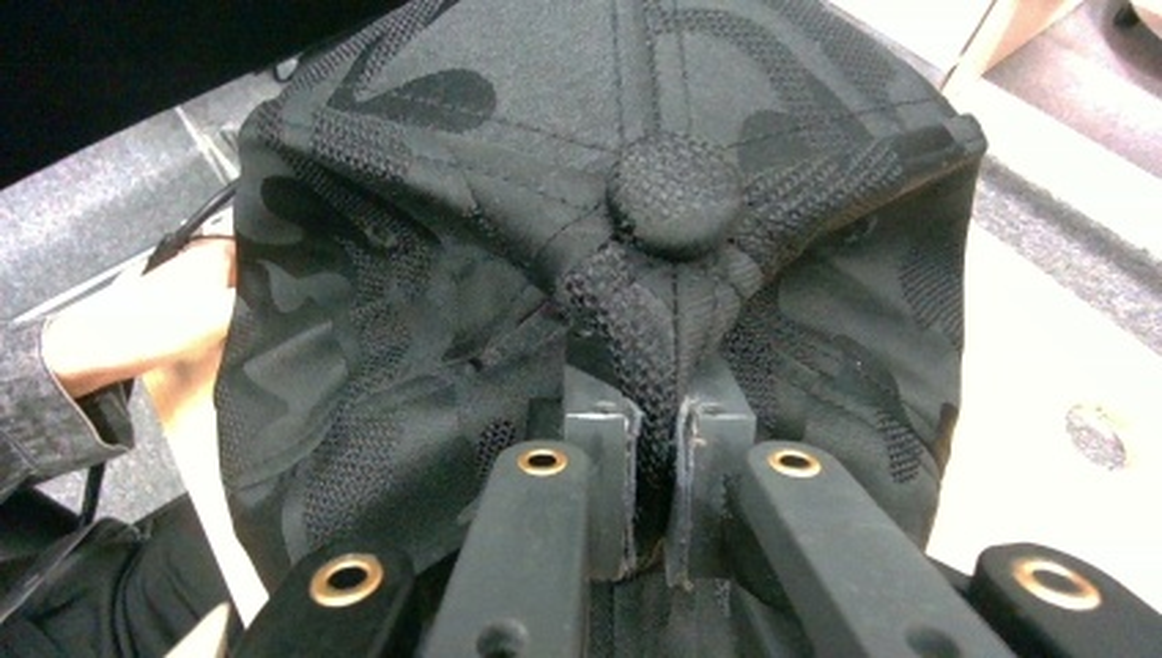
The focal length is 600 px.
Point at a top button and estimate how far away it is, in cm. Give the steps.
Position in the image: (672, 193)
Endpoints: (615, 175), (735, 215)
Apparent span = √((735 − 615)² + (215 − 175)²) = 126 px
Physical span ≈ 1.7 cm
Depth = focal length × physical span ÷ apparent span = 600 × 1.7 ÷ 126 = 8.1 cm
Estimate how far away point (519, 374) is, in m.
0.094
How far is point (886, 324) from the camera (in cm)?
11.7
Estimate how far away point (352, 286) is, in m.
0.106
